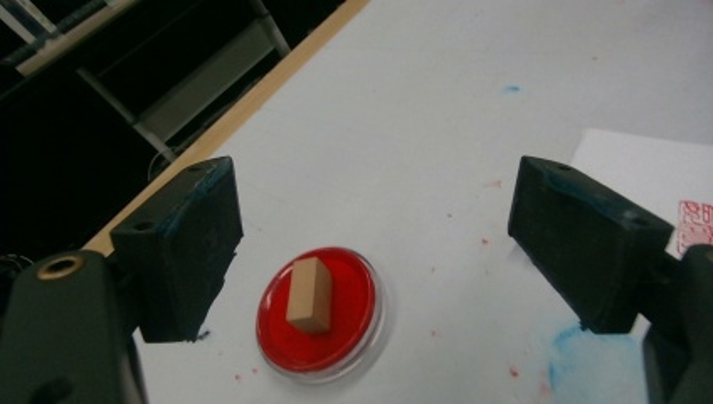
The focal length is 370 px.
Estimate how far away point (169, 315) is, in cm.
7.2
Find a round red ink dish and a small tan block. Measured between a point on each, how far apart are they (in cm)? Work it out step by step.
Round red ink dish: at (313, 357), depth ≈ 19.2 cm
Small tan block: at (310, 283), depth ≈ 19.3 cm
Offset across the image ≈ 3.9 cm
Depth offset = 19.3 − 19.2 = 0.1 cm
Straight-line distance = √(offset across the image² + depth offset²) = √(3.9² + 0.1²) = 3.9 cm
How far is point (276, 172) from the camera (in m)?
0.336
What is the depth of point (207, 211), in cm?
8.6
